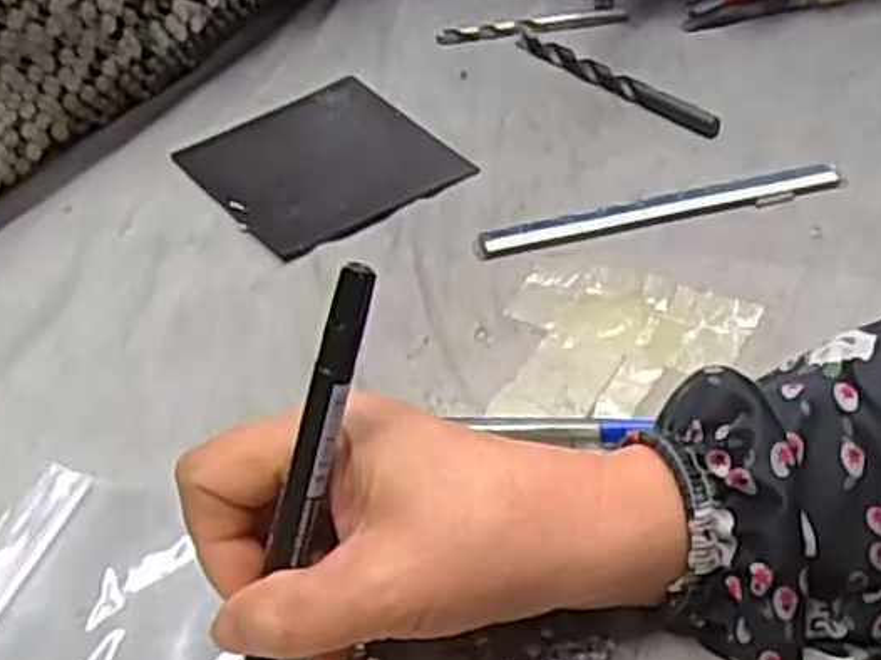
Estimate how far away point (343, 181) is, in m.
0.45
